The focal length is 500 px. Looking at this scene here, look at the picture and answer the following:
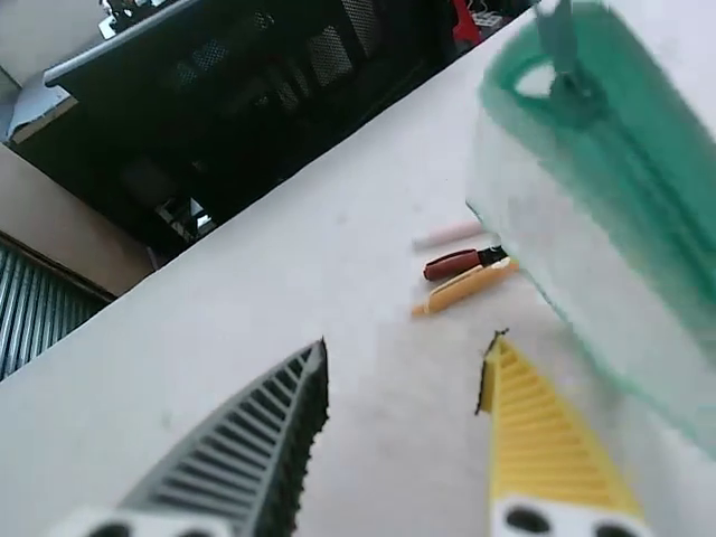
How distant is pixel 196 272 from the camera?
1.738 ft

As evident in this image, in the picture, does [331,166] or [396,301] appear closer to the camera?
[396,301]

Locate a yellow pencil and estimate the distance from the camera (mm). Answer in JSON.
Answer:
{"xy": [464, 288], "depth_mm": 345}

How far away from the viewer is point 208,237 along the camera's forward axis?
56.6 centimetres

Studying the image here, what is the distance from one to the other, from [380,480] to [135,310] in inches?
14.08

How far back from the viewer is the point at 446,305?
0.349m

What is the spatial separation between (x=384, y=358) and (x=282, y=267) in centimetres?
16.5

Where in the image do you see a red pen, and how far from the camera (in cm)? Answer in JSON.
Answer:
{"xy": [455, 264], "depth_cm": 35.8}

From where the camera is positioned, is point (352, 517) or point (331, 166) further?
point (331, 166)

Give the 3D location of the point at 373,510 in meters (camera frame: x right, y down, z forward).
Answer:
(0.008, 0.133, 0.282)

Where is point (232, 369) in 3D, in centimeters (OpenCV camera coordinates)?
(-10.4, 8.1, 41.2)

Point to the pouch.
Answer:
(582, 225)

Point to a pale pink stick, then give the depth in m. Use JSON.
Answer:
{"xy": [446, 234], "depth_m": 0.395}

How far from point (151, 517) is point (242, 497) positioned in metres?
0.014

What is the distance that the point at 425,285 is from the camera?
0.373 m

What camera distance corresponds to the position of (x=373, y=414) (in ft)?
1.059

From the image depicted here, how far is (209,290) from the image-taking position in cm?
49.9

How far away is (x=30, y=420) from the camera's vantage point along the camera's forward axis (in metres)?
0.497

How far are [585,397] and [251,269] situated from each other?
32.4 centimetres

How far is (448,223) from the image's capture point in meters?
0.404
